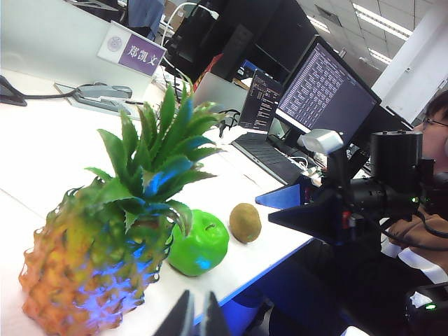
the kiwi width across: 5.7cm
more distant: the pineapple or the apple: the apple
